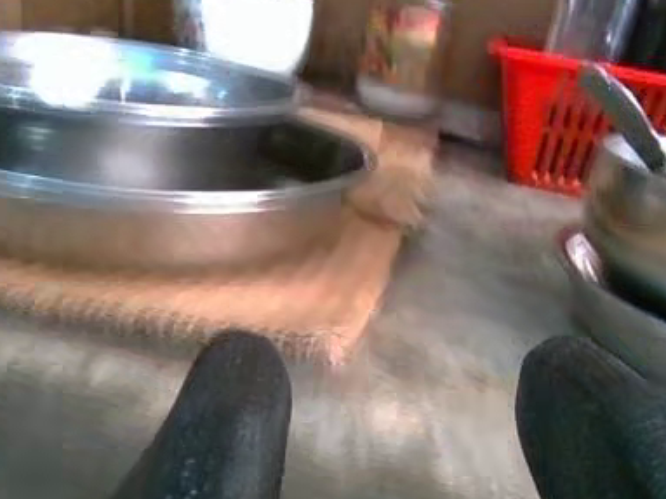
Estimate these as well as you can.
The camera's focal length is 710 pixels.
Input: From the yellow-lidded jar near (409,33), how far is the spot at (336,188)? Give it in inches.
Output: Straight line: 14.8in.
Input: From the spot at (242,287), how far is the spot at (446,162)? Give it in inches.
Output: Straight line: 11.6in.
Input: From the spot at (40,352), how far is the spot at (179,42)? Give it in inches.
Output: Straight line: 18.1in.
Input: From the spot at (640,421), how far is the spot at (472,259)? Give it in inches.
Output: Straight line: 9.3in.
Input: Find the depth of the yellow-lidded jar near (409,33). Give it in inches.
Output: Depth: 22.5in.
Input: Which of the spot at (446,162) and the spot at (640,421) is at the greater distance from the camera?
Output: The spot at (446,162) is deeper.
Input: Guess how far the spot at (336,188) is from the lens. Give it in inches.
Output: I'd say 9.1in.
